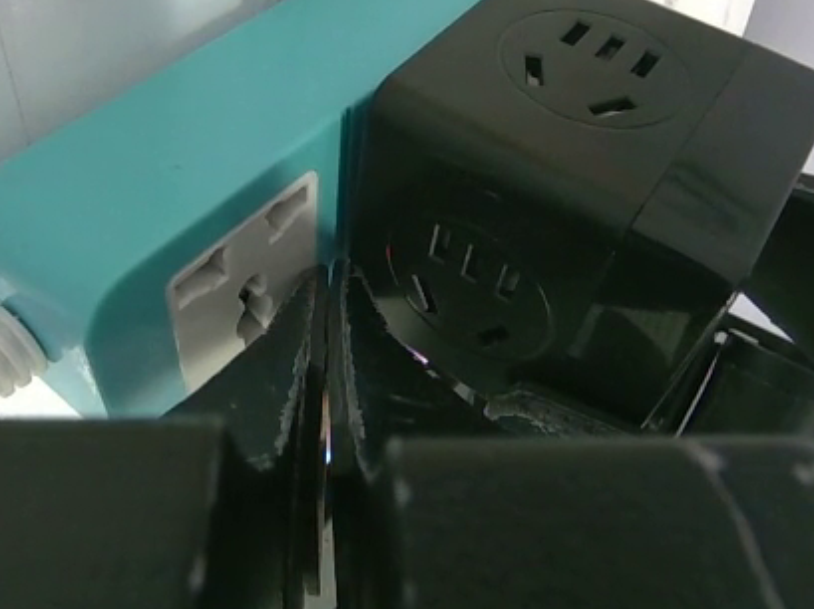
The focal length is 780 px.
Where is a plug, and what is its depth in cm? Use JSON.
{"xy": [586, 156], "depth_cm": 11.6}
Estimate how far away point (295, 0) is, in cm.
15.3
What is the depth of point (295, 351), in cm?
10.0
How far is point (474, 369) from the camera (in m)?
0.14
